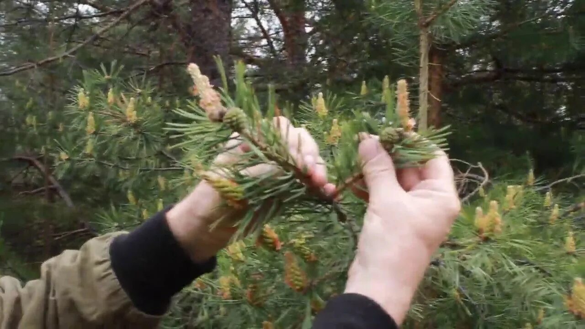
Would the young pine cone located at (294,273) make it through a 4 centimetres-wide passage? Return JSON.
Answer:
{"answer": true}
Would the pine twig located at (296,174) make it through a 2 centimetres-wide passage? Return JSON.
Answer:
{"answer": true}
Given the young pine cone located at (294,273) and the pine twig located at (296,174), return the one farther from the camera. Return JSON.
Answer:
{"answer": "young pine cone"}
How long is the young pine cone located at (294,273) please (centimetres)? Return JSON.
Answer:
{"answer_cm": 4.8}
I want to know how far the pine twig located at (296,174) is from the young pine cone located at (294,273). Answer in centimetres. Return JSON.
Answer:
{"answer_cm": 18.0}
